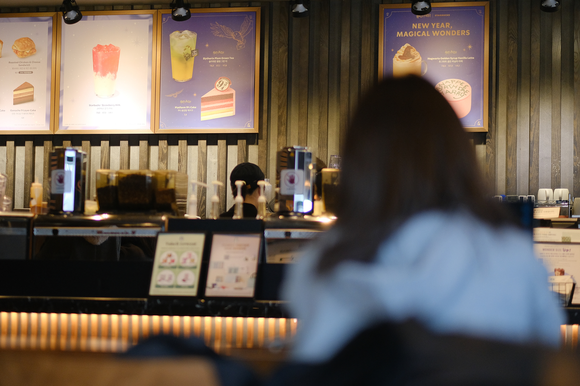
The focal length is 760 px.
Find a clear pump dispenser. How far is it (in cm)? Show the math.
Pixel: (239, 201)
Opposite edges: (238, 219), (240, 180)
Span in the image = √((240 - 238)² + (219 - 180)²) = 39 px
True span ≈ 19.7 cm
Distance from the camera = focal length · true span / span in the image = 760 · 19.7 / 39 = 383.9 cm
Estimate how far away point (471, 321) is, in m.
2.618
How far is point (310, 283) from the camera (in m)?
2.685
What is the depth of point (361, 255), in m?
2.655
